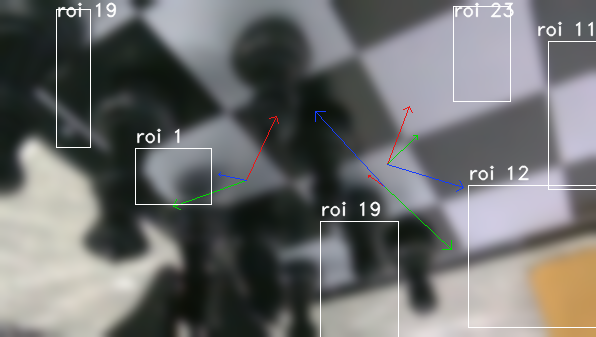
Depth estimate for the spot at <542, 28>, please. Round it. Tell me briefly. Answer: Maybe 11 cm.
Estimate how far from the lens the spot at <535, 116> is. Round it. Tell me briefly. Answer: 13 cm or so.
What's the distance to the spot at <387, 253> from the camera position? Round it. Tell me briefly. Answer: Maybe 18 cm.
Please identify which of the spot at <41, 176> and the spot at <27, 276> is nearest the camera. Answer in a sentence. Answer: Pretty sure it's the spot at <41, 176>.
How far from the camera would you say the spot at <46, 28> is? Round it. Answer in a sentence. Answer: I'd say 9 cm.
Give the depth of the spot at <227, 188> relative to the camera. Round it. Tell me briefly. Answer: Depth: 15 cm.
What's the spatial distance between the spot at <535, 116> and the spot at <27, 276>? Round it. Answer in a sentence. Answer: I get 19 cm.
